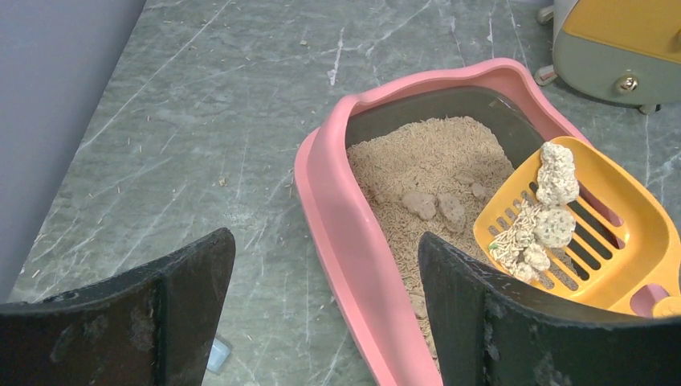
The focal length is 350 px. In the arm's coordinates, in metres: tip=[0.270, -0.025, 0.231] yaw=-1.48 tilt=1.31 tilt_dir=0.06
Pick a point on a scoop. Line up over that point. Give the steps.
Scoop: at (622, 241)
Spot straight below the gripper: (310, 301)
Gap right in the image ≈ 0.218 m
Gap up in the image ≈ 0.027 m
Image right, in the arm's axes = (cos(yaw), sin(yaw)) = (cos(-1.48), sin(-1.48)) = (0.091, -0.996)
Image up, in the arm's axes = (-sin(yaw), cos(yaw)) = (0.996, 0.091)
Move = gap right × image right + gap up × image up = 0.218 × (0.091, -0.996) + 0.027 × (0.996, 0.091) = (0.047, -0.215) m
New position = tip + move = (0.270, -0.025) + (0.047, -0.215) = (0.317, -0.240) m
Distance to move = √(0.047² + (-0.215)²) = 0.220 m
Lined up before the move (within 0.02 m)? 0.220 ≥ 0.02, so no
